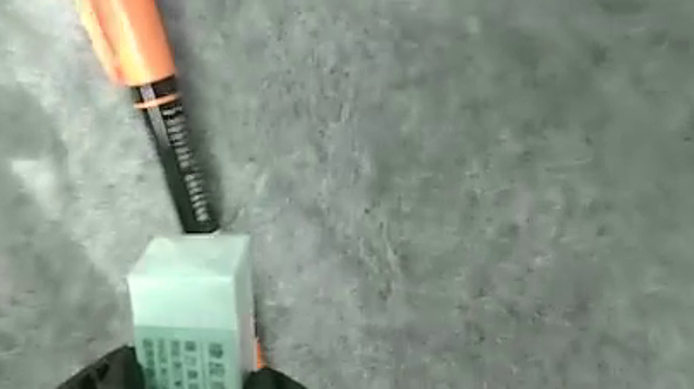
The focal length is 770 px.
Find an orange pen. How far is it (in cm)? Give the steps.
Pixel: (117, 5)
Endpoints: (110, 75), (172, 55)
Size in the image = √((172 - 110)² + (75 - 55)²) = 65 px
True size ≈ 1.6 cm
Distance = focal length × true size / size in the image = 770 × 1.6 / 65 = 19.0 cm
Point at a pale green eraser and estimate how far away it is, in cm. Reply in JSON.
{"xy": [189, 283], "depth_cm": 12.7}
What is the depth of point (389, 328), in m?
0.22
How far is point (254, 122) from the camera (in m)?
0.20
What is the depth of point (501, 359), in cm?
22.6
